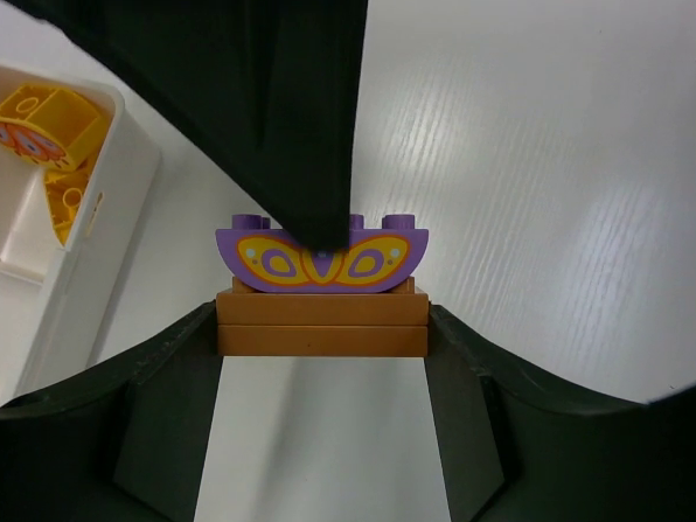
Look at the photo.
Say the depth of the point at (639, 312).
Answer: Roughly 26.2 centimeters.
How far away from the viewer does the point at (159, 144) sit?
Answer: Roughly 30.6 centimeters.
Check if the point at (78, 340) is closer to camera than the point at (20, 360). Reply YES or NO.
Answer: NO.
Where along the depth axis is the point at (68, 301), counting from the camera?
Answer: Roughly 25.0 centimeters.
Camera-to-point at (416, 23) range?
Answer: Roughly 30.1 centimeters.
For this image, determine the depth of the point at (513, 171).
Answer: Roughly 28.1 centimeters.
